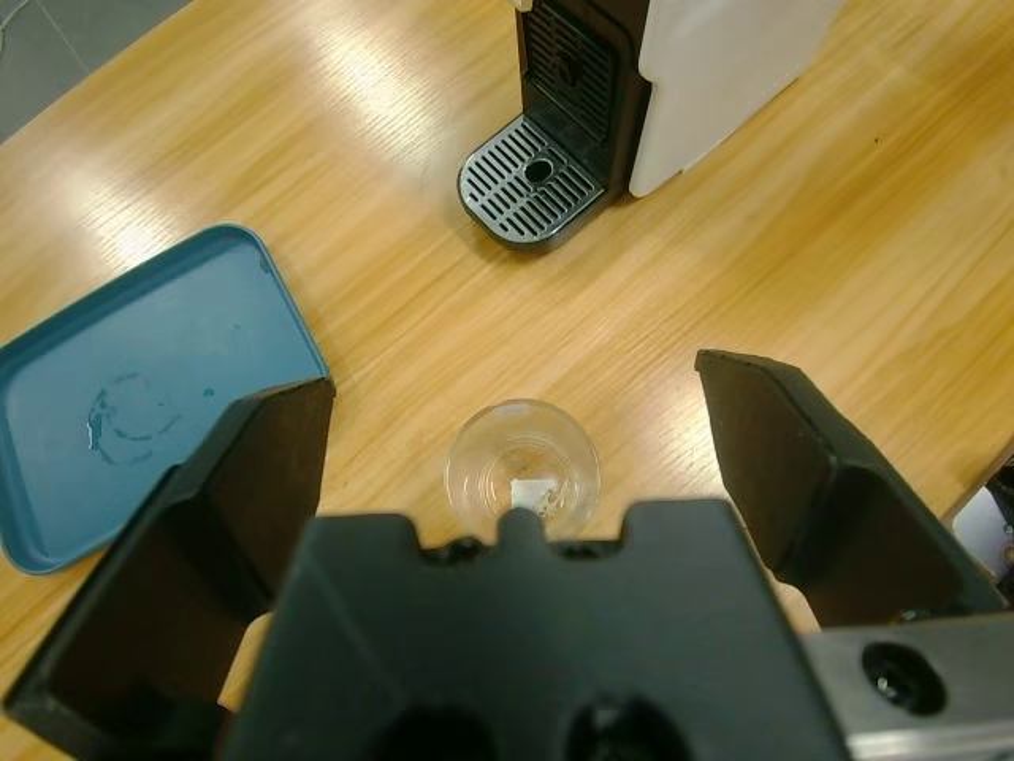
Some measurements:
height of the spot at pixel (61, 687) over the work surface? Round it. ~24cm
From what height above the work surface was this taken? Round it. ~29cm
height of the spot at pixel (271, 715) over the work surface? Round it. ~25cm
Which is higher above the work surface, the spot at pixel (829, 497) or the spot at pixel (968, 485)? the spot at pixel (829, 497)
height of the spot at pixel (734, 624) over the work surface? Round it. ~25cm
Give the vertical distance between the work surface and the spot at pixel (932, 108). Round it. ~0cm
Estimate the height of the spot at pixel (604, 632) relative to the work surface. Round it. ~25cm
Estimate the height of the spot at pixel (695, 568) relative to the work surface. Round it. ~24cm
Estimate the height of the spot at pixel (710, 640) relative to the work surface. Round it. ~25cm
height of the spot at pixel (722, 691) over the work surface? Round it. ~25cm
